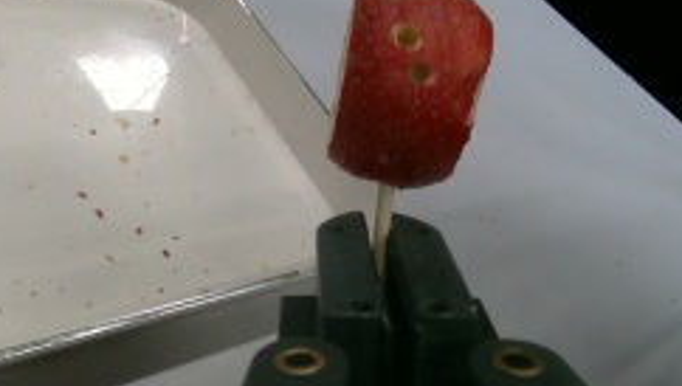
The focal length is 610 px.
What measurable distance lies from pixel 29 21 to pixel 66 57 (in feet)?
0.063

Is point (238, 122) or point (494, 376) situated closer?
point (494, 376)

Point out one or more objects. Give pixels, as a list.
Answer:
- wooden skewer [384, 221]

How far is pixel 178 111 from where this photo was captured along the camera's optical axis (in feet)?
0.644

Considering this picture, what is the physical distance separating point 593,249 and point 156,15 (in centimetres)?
19.9

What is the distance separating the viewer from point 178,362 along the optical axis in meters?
0.139

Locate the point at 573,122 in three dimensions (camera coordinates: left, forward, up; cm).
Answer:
(-12.7, 34.5, 3.8)

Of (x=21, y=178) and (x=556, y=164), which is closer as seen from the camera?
(x=21, y=178)

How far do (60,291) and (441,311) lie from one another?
0.095 m

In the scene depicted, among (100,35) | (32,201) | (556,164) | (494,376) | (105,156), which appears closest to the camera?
(494,376)

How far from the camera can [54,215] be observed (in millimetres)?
147

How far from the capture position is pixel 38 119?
0.166 m

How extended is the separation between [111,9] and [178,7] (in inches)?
1.14

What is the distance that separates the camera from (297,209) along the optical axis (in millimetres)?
190

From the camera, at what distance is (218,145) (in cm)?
19.4

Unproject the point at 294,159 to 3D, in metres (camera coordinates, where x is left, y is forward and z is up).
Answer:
(0.016, 0.206, 0.011)

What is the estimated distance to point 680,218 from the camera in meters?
0.322

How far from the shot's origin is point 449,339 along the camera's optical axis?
7.4 centimetres
